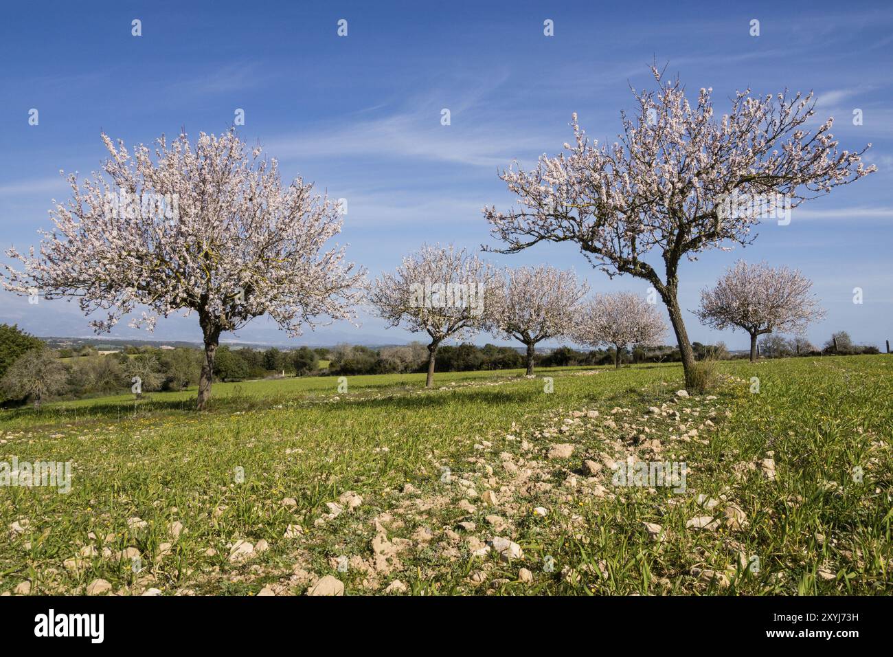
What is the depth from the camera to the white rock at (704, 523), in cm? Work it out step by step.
Edges: (686, 522), (719, 523)
Real span across the line of sight: about 35.0 cm
Apparent span = sqrt((719 - 686)^2 + (523 - 522)^2) = 33 px
Focal length: about 460 px
Depth = focal length * real span / apparent span = 460 * 35.0 / 33 = 487.9 cm
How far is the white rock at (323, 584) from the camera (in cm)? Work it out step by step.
Edges: (307, 591), (344, 591)
Real span across the line of sight: about 32.1 cm
Apparent span = 344 - 307 = 37 px
Depth = focal length * real span / apparent span = 460 * 32.1 / 37 = 399.1 cm
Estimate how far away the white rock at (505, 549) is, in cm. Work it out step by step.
Edges: (491, 540), (522, 556)
Real span across the line of sight: about 35.0 cm
Apparent span = sqrt((522 - 491)^2 + (556 - 540)^2) = 35 px
Depth = focal length * real span / apparent span = 460 * 35.0 / 35 = 460.0 cm
